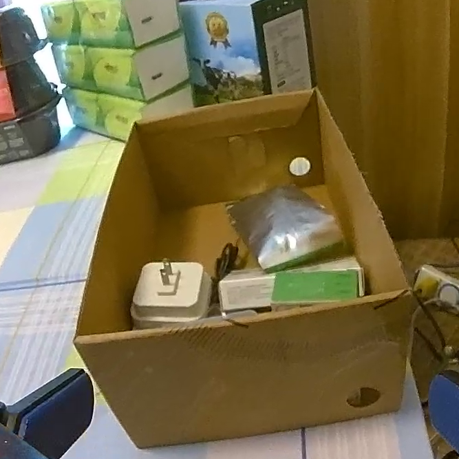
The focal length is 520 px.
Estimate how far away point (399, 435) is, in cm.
36.5
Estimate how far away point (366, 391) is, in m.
0.358
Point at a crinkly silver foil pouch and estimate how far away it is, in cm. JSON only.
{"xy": [283, 237], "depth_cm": 47.6}
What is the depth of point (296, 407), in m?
0.362
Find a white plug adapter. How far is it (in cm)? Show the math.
Position in the image: (173, 296)
Opposite edges: (133, 294), (211, 294)
Size in the image = 211 - 133 = 78 px
Physical size ~ 6.7 cm
Distance = focal length * physical size / size in the image = 520 * 6.7 / 78 = 44.7 cm
